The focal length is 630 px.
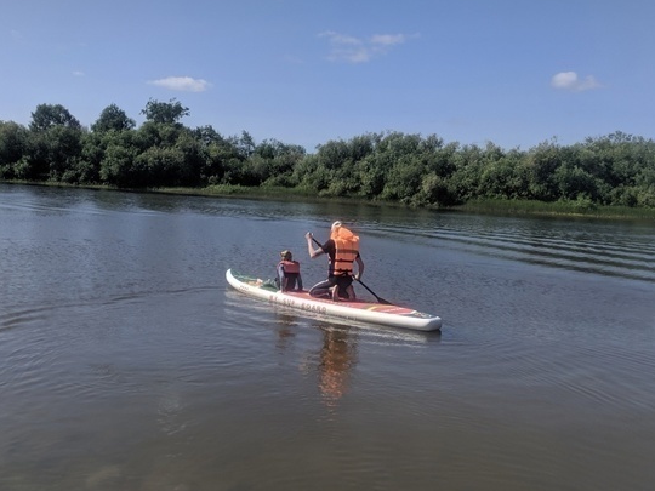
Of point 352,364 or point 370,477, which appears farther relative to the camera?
point 352,364

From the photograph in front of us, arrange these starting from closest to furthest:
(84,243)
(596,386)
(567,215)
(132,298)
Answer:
(596,386) → (132,298) → (84,243) → (567,215)

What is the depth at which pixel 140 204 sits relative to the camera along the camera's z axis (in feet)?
158

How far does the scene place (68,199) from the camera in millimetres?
49194

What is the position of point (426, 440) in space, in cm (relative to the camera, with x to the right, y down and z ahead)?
(114, 227, 729)

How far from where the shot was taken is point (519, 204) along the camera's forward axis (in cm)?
6279

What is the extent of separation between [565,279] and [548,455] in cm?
1594

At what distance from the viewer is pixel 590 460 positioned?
7163 millimetres

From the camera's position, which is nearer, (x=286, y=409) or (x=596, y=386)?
(x=286, y=409)

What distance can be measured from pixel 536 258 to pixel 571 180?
1724 inches

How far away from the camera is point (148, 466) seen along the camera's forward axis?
6154 millimetres

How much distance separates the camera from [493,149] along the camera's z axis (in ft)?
247

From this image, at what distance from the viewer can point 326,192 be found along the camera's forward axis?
7315 centimetres

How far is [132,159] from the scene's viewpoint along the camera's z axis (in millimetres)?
75963

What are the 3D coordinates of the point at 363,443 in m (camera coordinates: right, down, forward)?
(0.41, 2.26, 7.15)

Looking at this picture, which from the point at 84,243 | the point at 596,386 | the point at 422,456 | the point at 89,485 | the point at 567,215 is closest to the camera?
the point at 89,485

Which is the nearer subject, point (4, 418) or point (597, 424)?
point (4, 418)

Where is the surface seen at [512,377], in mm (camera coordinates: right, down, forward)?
(2920, 2099, 10077)

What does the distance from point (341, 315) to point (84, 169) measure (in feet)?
231

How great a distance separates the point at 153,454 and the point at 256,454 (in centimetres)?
109

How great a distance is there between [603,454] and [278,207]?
47798mm

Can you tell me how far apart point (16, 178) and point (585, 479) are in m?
79.8

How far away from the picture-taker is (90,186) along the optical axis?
74505 mm
